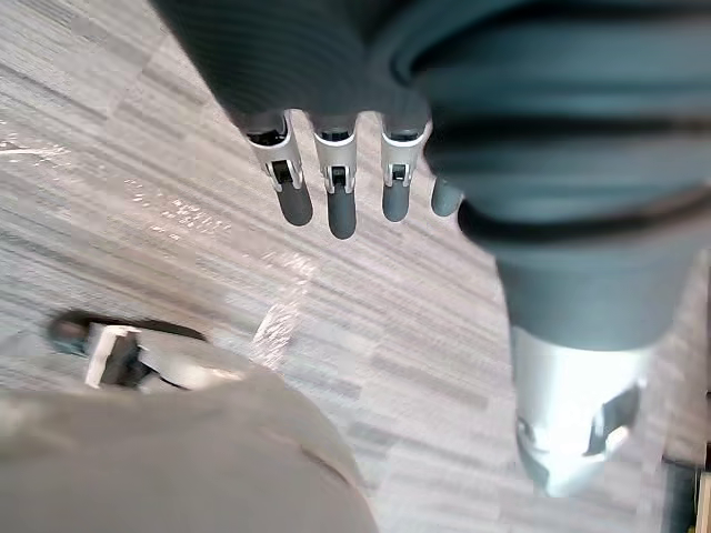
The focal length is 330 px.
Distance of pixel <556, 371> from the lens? Around 6.3cm.
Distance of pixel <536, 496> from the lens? Around 80.8cm.
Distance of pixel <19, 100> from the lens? Around 43.0cm.
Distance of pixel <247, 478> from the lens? Around 12.6cm.
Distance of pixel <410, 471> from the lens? Around 65.2cm.
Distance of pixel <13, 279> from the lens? Around 42.1cm.
